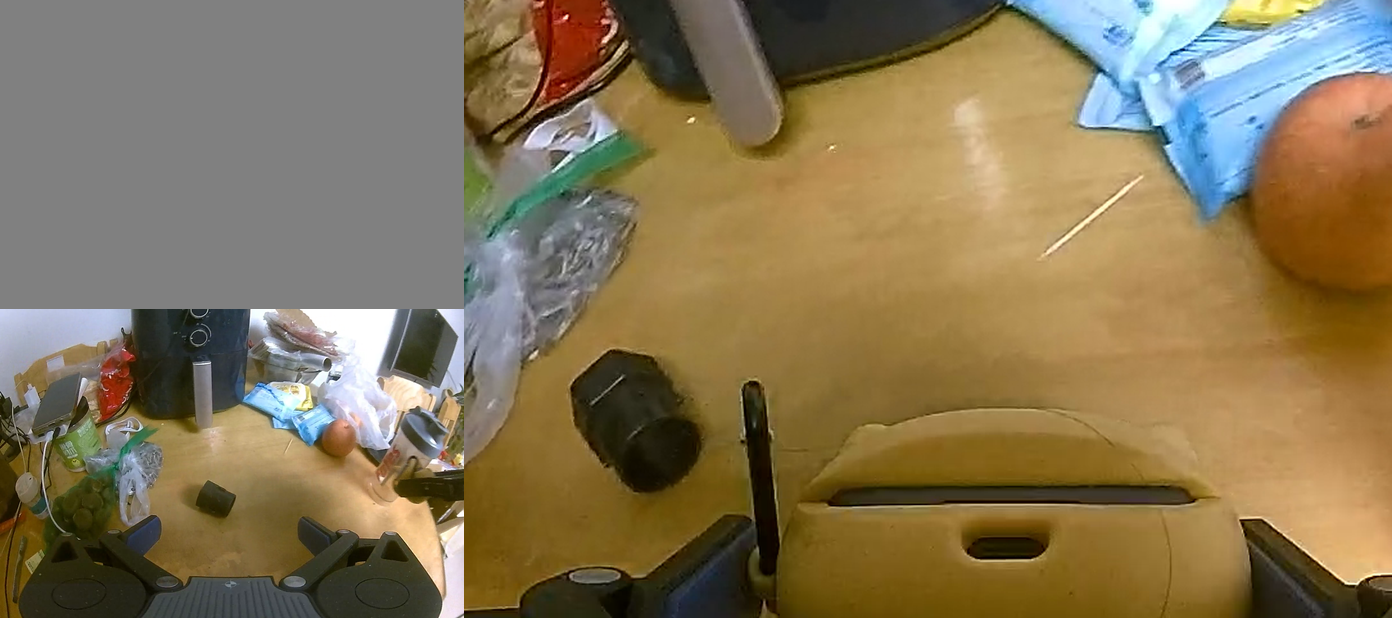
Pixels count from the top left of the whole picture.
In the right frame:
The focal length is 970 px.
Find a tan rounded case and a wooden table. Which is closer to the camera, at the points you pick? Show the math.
Tan rounded case: pixel (1014, 566), depth ~ 11.3 cm
Wooden table: pixel (1136, 310), depth ~ 37.1 cm
Depths: 11.3 < 37.1
Closer to the camera: tan rounded case
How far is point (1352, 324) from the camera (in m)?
0.339
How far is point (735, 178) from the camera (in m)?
0.502
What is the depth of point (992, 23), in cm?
53.1
